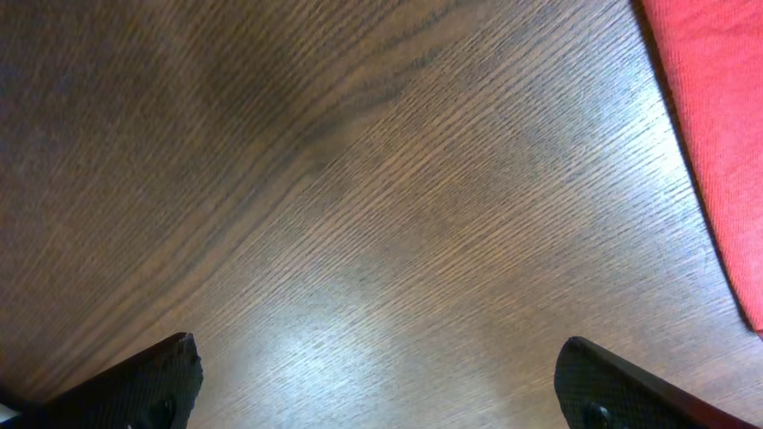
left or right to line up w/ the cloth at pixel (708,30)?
right
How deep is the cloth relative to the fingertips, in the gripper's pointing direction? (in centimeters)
around 6.6 centimetres
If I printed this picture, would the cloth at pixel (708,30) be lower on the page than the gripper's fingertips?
no
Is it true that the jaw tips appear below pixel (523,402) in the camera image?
no
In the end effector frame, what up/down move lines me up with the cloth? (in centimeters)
up: 7.3 centimetres
